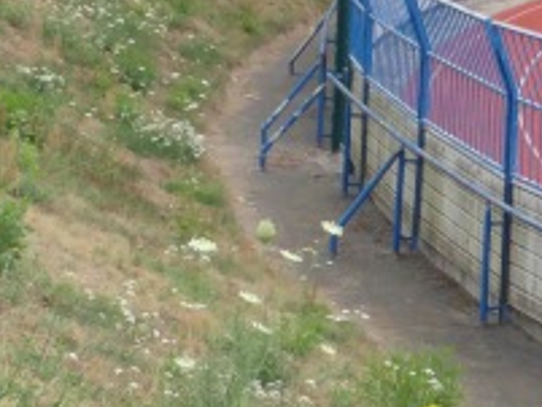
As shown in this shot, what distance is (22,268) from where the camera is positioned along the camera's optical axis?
48.8ft

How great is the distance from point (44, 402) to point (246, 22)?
65.6ft

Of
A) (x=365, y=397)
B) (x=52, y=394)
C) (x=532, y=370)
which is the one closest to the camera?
(x=52, y=394)

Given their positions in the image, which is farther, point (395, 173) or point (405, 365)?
point (395, 173)

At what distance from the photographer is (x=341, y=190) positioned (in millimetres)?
22559

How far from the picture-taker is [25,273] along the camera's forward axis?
48.4 feet

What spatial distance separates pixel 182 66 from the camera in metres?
27.7

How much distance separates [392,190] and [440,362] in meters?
6.76

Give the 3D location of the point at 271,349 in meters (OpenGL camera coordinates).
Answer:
(0.00, -0.97, -14.49)

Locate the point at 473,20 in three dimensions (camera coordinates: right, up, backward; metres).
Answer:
(1.74, 1.58, -18.52)

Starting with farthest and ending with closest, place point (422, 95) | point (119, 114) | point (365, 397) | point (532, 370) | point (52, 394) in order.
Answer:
point (119, 114) > point (422, 95) > point (532, 370) > point (365, 397) > point (52, 394)

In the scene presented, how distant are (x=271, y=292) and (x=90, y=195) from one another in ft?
8.41

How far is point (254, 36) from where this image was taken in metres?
30.6

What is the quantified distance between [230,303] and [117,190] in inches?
150

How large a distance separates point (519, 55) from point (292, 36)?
550 inches

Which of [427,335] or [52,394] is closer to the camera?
[52,394]

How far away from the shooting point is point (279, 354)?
570 inches

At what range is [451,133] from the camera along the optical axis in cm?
1935

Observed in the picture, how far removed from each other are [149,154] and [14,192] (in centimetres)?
408

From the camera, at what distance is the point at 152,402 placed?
12.3 m

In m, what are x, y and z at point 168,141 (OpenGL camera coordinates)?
(-1.07, 0.65, -22.81)

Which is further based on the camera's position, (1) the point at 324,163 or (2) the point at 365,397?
(1) the point at 324,163

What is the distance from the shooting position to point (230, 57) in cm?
2910
